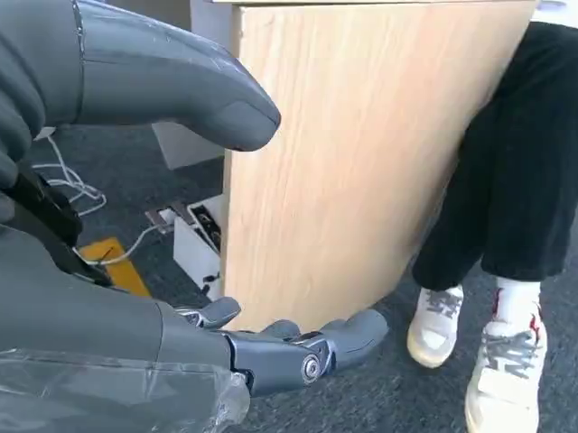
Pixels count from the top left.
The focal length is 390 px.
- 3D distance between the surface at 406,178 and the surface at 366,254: 17.0 cm
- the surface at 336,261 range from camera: 68.6 cm
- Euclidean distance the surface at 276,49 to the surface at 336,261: 41.8 cm
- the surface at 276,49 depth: 34.8 cm
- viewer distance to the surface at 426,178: 73.4 cm
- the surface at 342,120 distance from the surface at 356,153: 7.3 cm
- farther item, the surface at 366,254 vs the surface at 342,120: The surface at 366,254
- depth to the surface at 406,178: 68.0 cm
